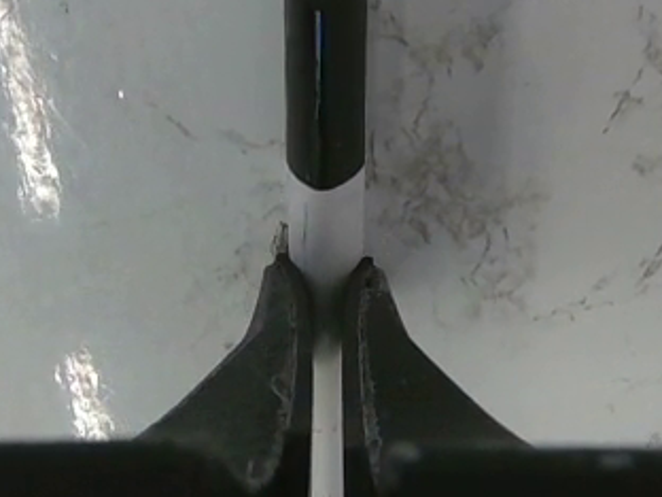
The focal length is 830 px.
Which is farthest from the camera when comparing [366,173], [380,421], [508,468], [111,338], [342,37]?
[111,338]

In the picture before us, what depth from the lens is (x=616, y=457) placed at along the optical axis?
35 mm

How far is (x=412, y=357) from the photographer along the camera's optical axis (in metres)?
0.100

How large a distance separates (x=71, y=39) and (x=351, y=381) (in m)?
0.070

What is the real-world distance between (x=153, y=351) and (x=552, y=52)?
0.093m

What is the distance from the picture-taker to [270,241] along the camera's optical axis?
0.489 feet

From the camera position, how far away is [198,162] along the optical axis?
139 mm

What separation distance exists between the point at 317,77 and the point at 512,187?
44 millimetres

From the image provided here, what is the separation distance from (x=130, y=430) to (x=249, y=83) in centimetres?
8.3

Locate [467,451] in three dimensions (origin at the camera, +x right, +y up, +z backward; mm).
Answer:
(6, -8, -35)

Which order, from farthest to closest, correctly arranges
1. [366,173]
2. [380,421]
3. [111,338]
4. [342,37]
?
[111,338] > [366,173] > [342,37] > [380,421]

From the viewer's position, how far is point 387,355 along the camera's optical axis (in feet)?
0.331

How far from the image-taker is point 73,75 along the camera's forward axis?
13.0 cm

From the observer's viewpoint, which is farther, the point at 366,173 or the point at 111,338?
the point at 111,338

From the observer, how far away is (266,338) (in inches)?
4.22

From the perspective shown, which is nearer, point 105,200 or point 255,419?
point 255,419

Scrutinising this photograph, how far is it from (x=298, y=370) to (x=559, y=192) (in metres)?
0.067

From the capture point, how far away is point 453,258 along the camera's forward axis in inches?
5.96

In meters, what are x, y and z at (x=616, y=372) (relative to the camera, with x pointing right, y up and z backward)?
(0.057, -0.025, -0.169)

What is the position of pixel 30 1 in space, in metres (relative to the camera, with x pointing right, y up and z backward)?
(-0.045, 0.037, -0.123)

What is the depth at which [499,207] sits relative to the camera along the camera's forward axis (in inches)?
5.72

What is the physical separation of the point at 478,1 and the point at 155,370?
9.5cm
